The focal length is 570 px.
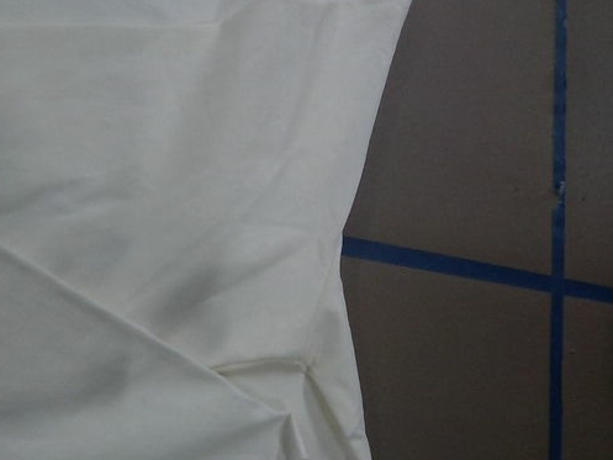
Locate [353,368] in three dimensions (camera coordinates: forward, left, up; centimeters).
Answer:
(26.1, -2.1, -6.3)

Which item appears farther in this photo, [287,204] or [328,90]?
[328,90]

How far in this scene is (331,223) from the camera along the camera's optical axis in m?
0.27

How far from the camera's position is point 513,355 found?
314 mm

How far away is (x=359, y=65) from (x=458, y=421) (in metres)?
0.19

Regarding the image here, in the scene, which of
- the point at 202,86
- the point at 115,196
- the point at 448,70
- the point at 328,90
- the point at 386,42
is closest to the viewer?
the point at 115,196

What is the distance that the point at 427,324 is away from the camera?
293 mm

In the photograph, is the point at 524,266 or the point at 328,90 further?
the point at 524,266

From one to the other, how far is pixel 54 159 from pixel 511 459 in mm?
267

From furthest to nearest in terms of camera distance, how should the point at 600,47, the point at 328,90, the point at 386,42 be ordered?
the point at 600,47 > the point at 386,42 > the point at 328,90

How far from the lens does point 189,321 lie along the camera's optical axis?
23.6cm

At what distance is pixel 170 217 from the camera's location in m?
0.24

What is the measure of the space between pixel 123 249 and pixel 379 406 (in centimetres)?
14.0

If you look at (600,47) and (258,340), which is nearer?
(258,340)

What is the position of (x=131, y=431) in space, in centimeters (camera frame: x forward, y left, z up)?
(22.1, 6.8, -7.9)

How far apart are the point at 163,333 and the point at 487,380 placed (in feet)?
0.57

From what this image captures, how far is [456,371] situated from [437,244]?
6.7cm

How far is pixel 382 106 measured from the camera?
30.7 centimetres

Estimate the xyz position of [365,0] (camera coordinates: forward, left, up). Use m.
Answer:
(0.308, -0.031, 0.121)

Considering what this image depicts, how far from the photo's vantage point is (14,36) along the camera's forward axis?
230 millimetres

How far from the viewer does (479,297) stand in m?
0.31

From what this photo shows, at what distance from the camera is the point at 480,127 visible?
334 mm

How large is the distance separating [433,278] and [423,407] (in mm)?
66
